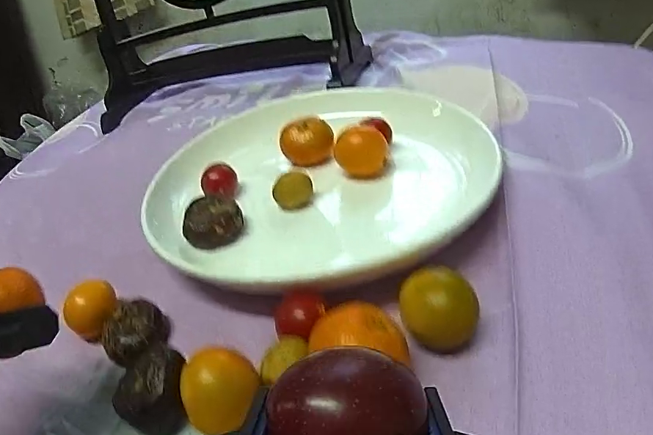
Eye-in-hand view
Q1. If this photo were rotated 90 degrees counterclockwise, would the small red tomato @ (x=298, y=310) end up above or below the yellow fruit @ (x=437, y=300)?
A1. below

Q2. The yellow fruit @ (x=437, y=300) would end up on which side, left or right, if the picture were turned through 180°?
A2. left

